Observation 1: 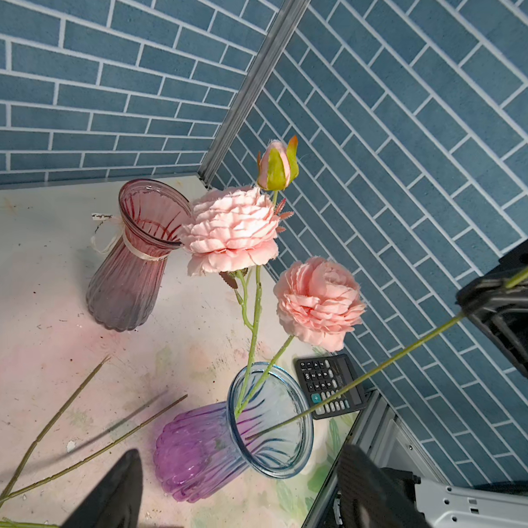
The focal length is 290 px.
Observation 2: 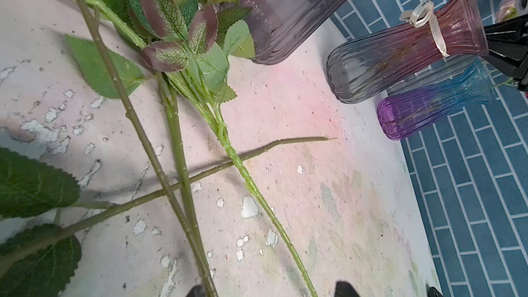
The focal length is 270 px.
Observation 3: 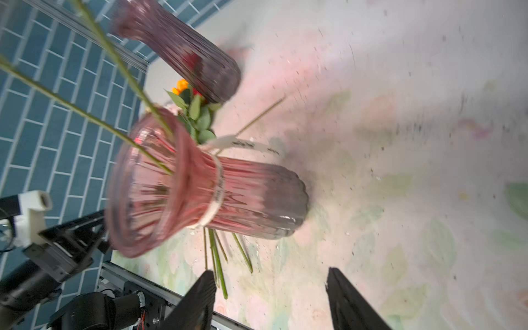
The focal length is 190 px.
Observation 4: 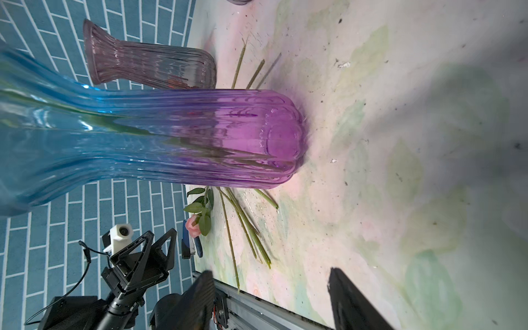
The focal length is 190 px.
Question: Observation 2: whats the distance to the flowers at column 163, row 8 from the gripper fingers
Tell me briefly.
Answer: About 16.3cm from the flowers at column 163, row 8.

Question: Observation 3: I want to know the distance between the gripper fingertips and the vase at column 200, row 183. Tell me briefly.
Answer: 7.6cm in a straight line.

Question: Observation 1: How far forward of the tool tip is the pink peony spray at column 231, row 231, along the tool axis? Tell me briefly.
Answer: About 11.6cm along the axis.

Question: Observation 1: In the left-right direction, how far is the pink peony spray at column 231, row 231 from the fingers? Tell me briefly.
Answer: About 0.4cm left, I think.

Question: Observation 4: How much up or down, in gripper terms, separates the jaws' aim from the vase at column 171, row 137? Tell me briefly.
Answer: 4.2cm up in the tool frame.

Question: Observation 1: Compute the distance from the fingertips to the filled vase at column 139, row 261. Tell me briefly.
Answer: Estimated at 32.2cm.

